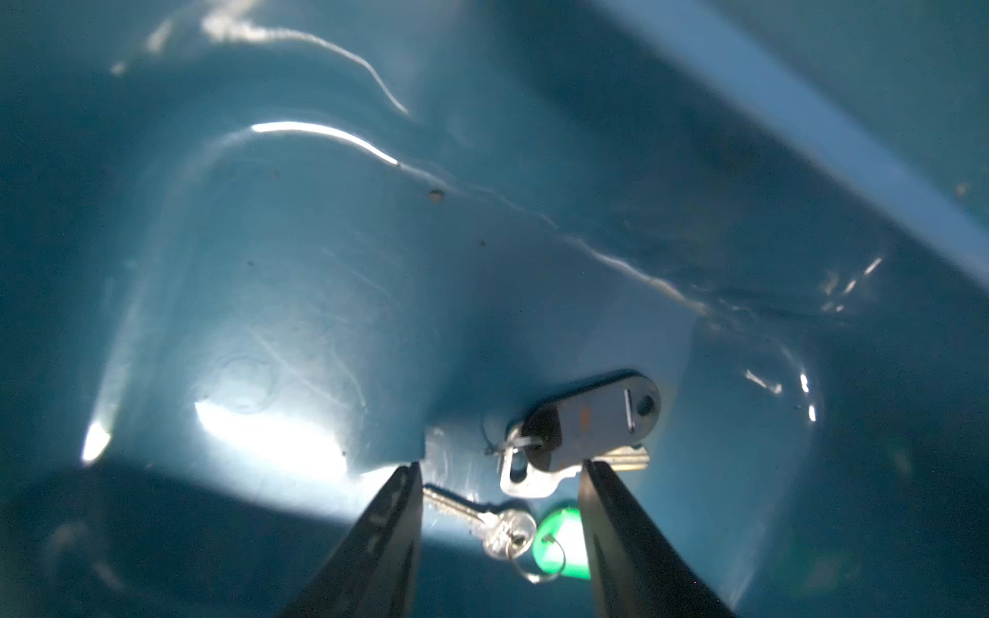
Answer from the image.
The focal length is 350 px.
Query: Based on the hand-eye camera, up or down to aim at the green-tag key near (557,534)?
Result: down
Query: Looking down the gripper's axis, how far ahead of the tips is the green-tag key near (557,534)?
Result: 1 cm
Query: The dark-tag key near (593,413): how do the jaws need to move on all three axes to get there?
Result: right 3 cm; up 1 cm; forward 2 cm
Query: Right or left: which way to slide the gripper toward the green-tag key near (557,534)?
Result: right
